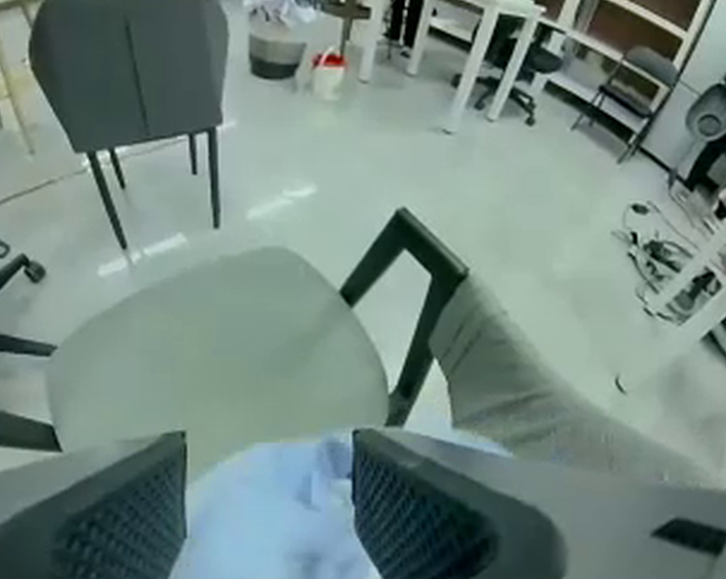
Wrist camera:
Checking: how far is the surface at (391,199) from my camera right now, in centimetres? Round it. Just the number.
151
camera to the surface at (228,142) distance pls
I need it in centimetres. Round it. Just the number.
153
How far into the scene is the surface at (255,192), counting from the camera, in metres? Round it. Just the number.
1.35
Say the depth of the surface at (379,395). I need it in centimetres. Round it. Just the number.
49
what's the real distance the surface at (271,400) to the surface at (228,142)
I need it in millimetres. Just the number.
1473
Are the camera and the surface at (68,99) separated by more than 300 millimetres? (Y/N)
Y
